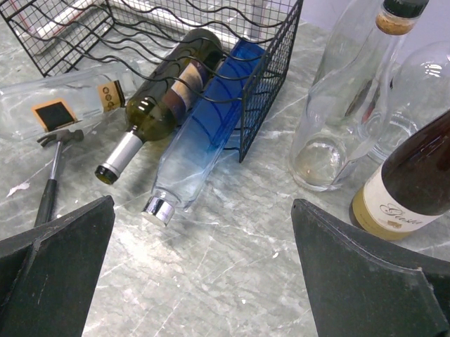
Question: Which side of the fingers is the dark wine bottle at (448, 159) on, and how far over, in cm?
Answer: 19.8 to the right

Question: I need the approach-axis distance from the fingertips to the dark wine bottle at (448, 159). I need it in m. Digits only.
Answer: 0.082

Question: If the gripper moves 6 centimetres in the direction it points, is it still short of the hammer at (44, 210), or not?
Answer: Yes.

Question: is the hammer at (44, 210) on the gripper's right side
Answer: No.

